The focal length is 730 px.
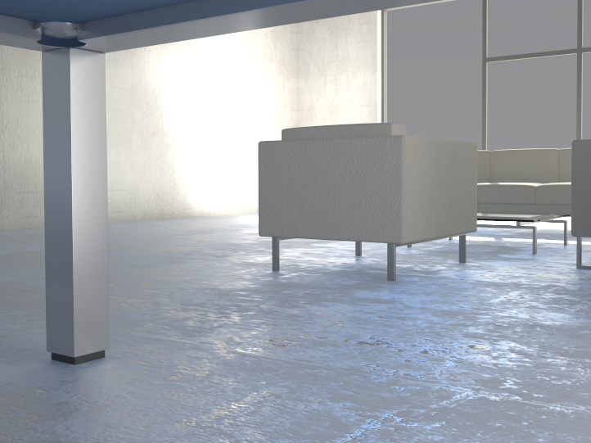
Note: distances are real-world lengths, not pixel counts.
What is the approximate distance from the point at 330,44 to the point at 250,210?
235cm

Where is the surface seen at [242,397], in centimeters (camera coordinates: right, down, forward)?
(-10, 34, 141)

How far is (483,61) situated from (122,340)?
710 cm

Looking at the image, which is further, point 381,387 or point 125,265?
point 125,265

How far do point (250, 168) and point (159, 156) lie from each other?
59.3 inches

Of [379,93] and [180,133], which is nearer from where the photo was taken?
[180,133]

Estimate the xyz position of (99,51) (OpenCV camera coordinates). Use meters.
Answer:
(-0.45, -0.39, 1.67)

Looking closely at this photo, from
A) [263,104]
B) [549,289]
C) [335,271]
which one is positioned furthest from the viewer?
[263,104]

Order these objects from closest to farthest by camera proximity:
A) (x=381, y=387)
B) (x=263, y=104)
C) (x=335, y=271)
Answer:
(x=381, y=387) < (x=335, y=271) < (x=263, y=104)

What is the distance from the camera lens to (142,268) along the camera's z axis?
11.2ft

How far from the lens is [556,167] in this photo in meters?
5.88

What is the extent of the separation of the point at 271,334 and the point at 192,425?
73 centimetres

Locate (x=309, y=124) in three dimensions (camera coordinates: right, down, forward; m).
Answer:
(0.18, -1.25, 9.36)

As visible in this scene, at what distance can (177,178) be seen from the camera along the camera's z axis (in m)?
7.71

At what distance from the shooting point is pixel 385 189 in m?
2.96

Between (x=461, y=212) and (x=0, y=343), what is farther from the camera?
(x=461, y=212)

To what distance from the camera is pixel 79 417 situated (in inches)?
51.0

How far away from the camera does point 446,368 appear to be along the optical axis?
1616 mm

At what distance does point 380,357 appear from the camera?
5.64ft

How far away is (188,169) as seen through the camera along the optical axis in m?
7.85

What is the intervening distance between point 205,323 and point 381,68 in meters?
7.17

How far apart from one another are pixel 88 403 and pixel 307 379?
1.46 ft

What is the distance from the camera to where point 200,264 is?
11.7ft
